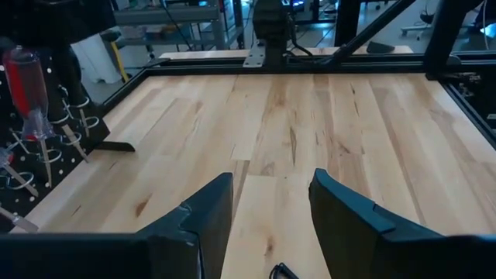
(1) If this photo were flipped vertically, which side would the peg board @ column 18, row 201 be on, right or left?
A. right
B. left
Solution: B.
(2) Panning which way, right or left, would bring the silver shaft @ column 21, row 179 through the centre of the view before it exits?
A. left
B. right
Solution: A.
